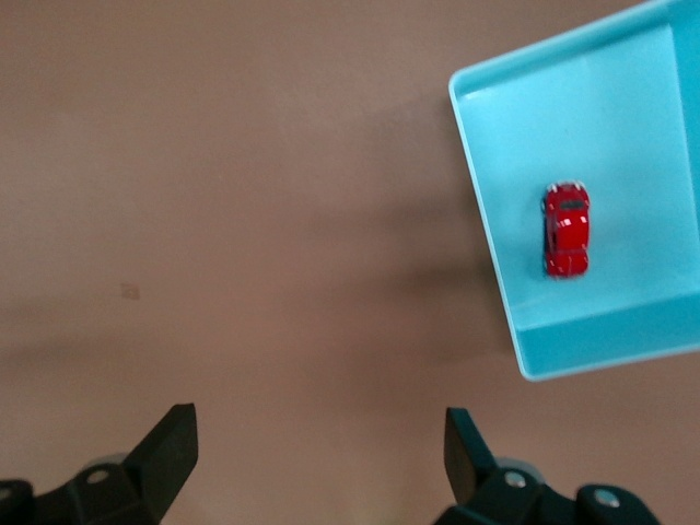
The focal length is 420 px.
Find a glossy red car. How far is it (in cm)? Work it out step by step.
Position in the image: (567, 224)
Opposite edges: (566, 183), (566, 277)
Span in pixels = 277 - 183 = 94 px
Physical span ≈ 10.6 cm
Distance = focal length * physical span / span in pixels = 420 * 10.6 / 94 = 47.4 cm
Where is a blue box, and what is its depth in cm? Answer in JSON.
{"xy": [594, 104], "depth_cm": 45.3}
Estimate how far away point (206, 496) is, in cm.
70.0
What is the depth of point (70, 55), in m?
0.537
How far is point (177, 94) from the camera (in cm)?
52.7
